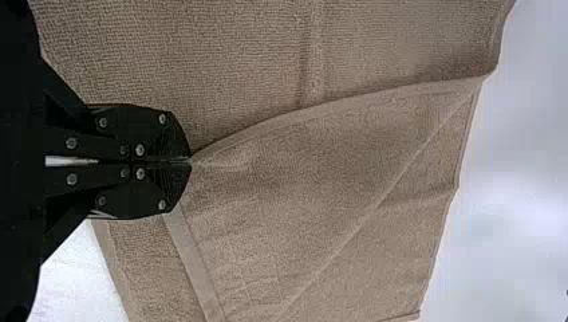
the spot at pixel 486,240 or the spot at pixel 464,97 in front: the spot at pixel 464,97
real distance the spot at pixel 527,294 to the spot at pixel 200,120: 59.0 cm
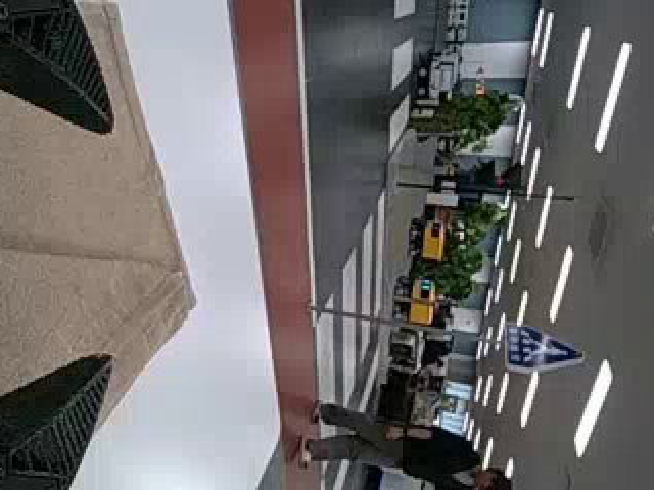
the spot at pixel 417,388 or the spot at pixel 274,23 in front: the spot at pixel 274,23
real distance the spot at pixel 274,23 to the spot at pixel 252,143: 72.7 cm
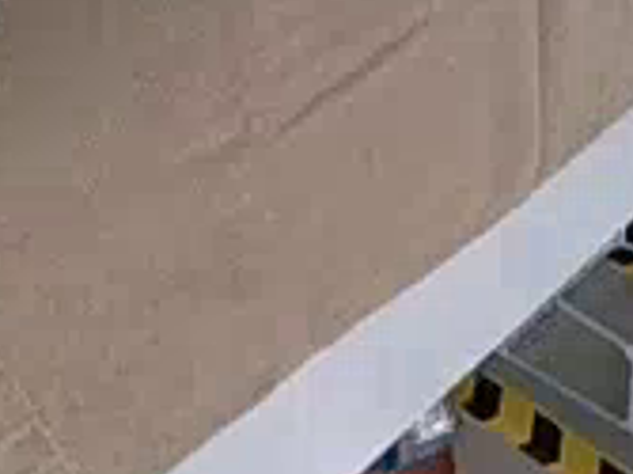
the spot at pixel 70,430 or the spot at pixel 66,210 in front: the spot at pixel 66,210
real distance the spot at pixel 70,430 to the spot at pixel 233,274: 10.6 cm
